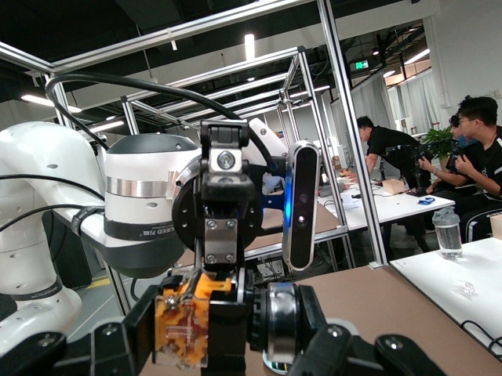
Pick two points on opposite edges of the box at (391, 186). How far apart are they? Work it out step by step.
Real size ≈ 18.4 cm
Opposite edges: (383, 186), (404, 186)
Apparent size = 404 − 383 = 21 px
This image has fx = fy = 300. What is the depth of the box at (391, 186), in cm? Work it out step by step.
Distance = focal length × real size / apparent size = 300 × 18.4 / 21 = 262.9 cm
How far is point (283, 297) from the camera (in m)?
0.14
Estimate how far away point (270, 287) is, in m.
0.15
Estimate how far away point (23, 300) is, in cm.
66.3
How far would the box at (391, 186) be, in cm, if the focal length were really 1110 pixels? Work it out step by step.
Distance = focal length × real size / apparent size = 1110 × 18.4 / 21 = 972.6 cm
